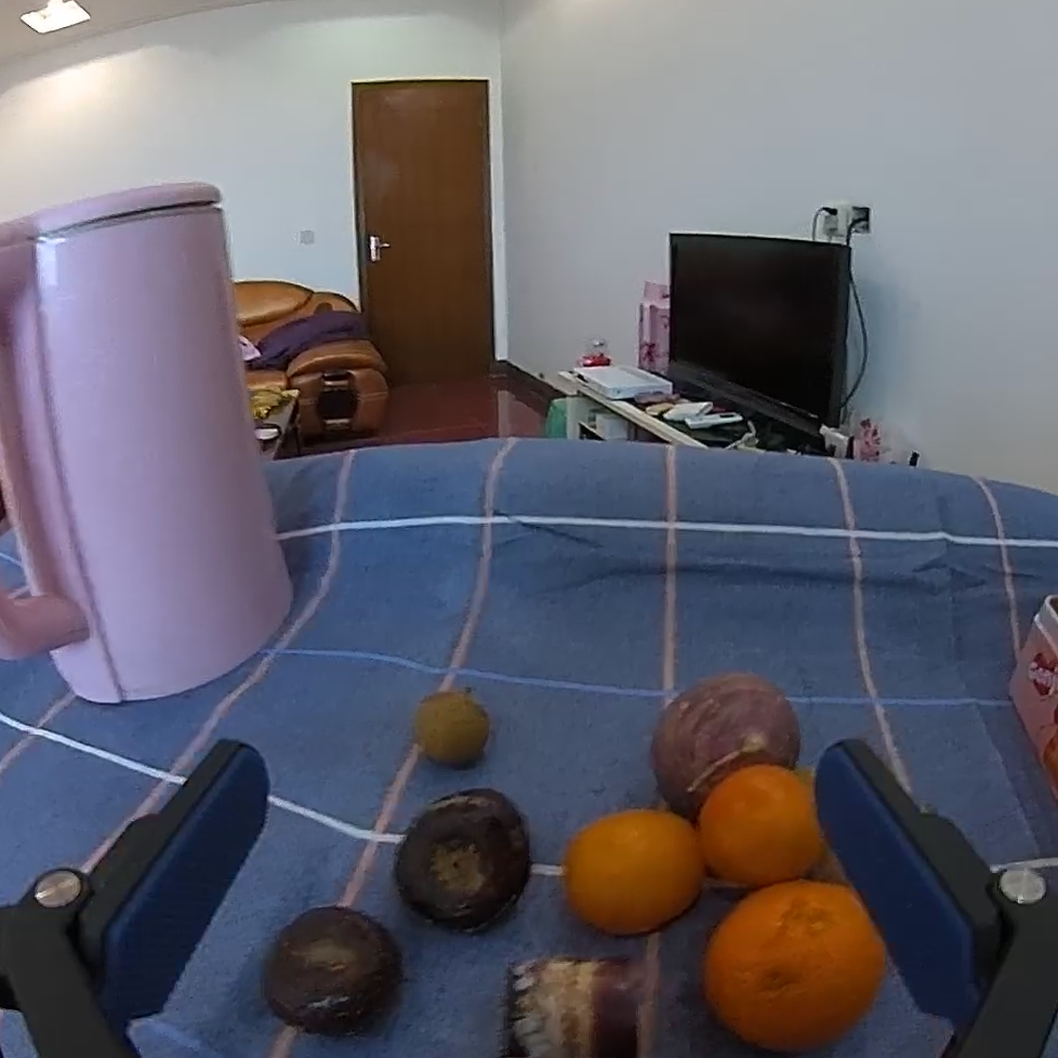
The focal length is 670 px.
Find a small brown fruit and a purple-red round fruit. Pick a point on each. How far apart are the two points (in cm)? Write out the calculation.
Small brown fruit: pixel (452, 727), depth ≈ 22.2 cm
Purple-red round fruit: pixel (726, 738), depth ≈ 18.2 cm
Gap across the image ≈ 8.4 cm
Depth gap = 22.2 − 18.2 = 4.0 cm
Total distance = √(gap across the image² + depth gap²) = √(8.4² + 4.0²) = 9.3 cm
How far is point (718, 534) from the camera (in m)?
0.31
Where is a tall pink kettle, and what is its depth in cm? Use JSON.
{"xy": [126, 457], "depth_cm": 22.3}
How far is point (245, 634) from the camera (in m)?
0.29
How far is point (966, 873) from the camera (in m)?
0.07
